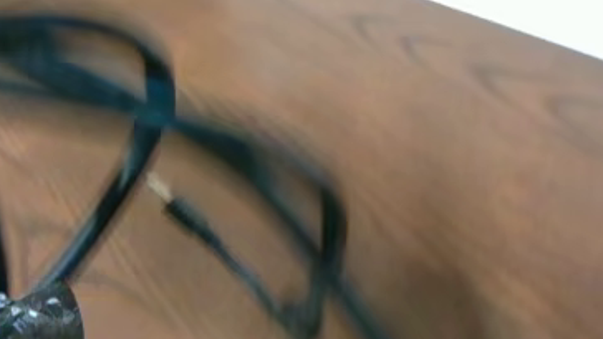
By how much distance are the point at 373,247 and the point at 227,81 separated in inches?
12.39

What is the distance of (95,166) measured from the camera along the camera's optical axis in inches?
24.29

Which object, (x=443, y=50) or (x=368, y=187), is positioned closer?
(x=368, y=187)

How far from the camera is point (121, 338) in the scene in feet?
1.520

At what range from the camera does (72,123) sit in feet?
2.232

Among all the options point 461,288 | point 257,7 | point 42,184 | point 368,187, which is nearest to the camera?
point 461,288

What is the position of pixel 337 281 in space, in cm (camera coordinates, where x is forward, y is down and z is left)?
(45.9, 9.5, -3.1)

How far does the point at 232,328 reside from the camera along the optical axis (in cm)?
45.0

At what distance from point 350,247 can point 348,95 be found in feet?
0.694

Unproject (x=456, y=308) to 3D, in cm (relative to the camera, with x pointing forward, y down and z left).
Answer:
(42.2, 11.0, -12.3)

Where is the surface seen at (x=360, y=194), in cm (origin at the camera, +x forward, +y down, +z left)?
(52.0, 2.4, -5.8)

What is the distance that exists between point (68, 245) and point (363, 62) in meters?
0.386

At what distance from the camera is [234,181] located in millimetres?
562

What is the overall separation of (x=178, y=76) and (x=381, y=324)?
436 millimetres

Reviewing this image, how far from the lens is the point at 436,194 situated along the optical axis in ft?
1.649

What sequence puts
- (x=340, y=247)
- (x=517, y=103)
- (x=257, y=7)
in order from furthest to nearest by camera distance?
(x=257, y=7) > (x=517, y=103) > (x=340, y=247)

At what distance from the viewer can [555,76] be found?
58.2 centimetres

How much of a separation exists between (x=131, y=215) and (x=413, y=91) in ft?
1.088

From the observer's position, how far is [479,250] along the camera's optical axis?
453 millimetres

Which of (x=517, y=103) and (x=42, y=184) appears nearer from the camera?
(x=517, y=103)

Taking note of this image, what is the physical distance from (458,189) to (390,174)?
6.8 cm

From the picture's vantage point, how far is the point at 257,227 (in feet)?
1.689
